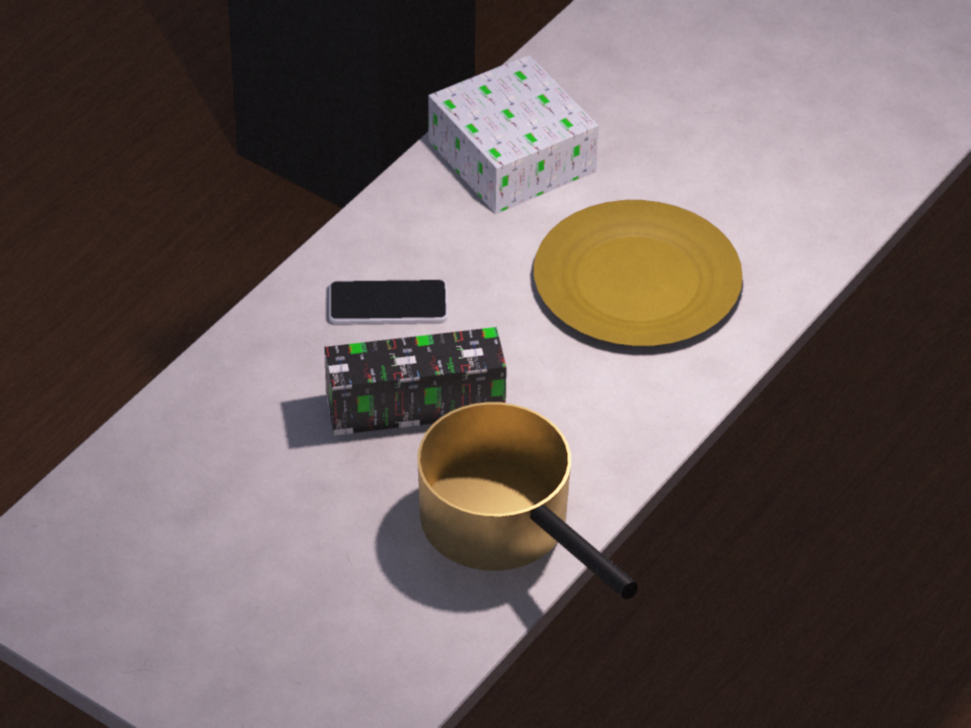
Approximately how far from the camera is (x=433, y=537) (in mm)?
3453

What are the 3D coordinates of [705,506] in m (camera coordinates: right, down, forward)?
(0.338, 0.219, 4.776)

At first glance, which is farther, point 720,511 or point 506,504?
point 720,511

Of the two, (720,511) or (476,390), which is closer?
(476,390)

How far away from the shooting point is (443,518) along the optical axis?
134.23 inches

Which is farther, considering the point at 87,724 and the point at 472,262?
the point at 87,724

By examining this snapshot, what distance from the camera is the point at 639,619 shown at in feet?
15.15

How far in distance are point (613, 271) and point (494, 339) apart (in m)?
0.25

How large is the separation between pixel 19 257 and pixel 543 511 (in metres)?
1.98

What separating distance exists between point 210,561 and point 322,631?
0.532ft

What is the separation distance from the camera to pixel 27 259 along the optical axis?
5.14 meters

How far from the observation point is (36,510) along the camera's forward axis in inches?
137.66

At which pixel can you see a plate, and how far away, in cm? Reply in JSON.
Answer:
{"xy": [637, 272], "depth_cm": 376.8}

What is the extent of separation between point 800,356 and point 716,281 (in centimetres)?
127.5

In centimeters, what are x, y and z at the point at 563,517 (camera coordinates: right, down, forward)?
(8.7, 17.1, 346.1)

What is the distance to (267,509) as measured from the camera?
3501mm

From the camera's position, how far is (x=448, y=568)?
11.300 feet

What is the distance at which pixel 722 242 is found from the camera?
3.79 m
